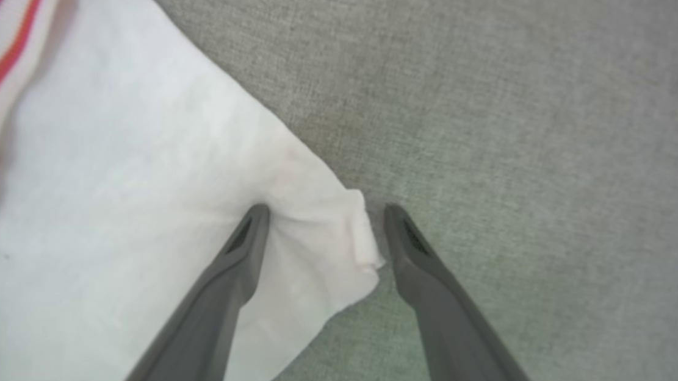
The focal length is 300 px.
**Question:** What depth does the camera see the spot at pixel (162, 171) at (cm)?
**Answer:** 10.7 cm

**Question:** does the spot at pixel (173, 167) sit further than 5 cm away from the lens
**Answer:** yes

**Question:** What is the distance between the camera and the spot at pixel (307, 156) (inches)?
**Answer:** 4.4 in

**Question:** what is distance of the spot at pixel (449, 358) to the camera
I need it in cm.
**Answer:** 6.2 cm

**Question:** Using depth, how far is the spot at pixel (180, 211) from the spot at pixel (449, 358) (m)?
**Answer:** 0.100 m

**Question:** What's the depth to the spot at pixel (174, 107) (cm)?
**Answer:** 10.5 cm

